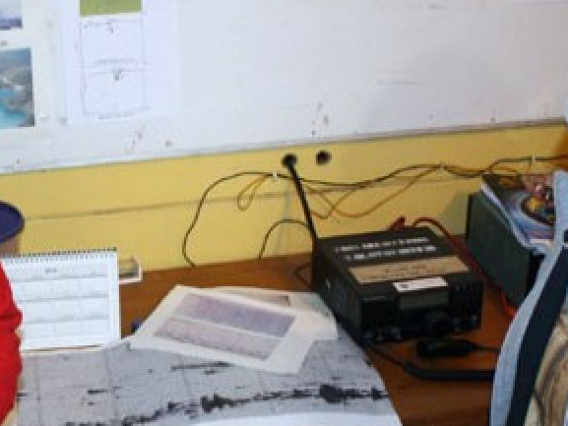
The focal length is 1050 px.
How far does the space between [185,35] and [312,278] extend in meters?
0.52

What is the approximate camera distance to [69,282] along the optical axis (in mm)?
1809

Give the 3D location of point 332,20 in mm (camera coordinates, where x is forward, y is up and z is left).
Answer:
(2051, 372, -92)

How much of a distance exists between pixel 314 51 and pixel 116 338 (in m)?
0.68

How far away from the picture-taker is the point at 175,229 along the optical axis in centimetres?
211

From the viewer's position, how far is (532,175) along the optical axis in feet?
7.12

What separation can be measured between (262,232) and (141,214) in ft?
0.86

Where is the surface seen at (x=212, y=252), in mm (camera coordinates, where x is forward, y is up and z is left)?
(2160, -81, 148)

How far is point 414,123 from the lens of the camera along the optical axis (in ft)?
7.15

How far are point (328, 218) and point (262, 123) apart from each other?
0.26m

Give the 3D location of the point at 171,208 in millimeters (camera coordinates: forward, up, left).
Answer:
(2094, 10, 224)

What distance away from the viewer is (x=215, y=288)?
200 centimetres

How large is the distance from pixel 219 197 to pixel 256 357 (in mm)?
462

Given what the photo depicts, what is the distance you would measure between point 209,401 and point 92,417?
7.3 inches

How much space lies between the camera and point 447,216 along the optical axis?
230 cm

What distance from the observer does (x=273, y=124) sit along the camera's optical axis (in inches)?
82.3

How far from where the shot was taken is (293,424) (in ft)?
5.25

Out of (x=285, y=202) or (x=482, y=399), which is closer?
(x=482, y=399)

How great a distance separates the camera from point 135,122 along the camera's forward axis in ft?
6.56

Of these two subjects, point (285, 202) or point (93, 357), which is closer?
point (93, 357)

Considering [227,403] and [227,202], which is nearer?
[227,403]
